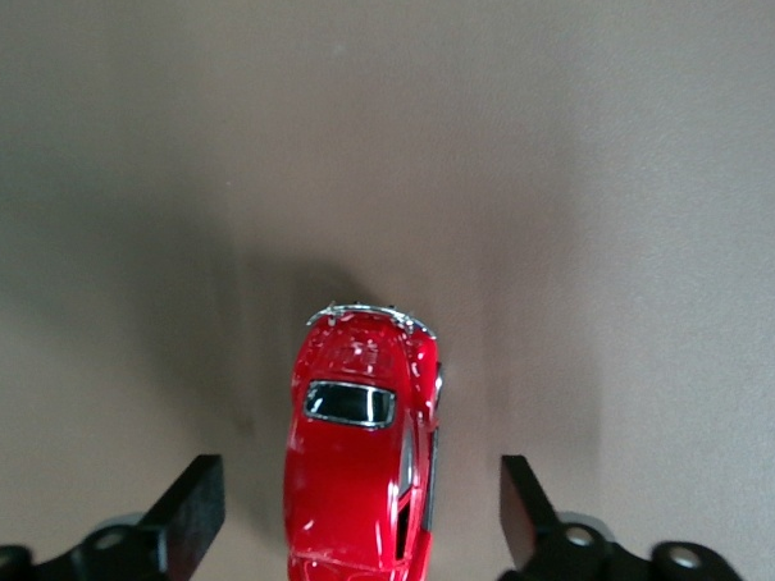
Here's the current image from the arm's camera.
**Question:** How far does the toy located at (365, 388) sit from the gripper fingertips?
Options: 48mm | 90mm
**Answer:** 48mm

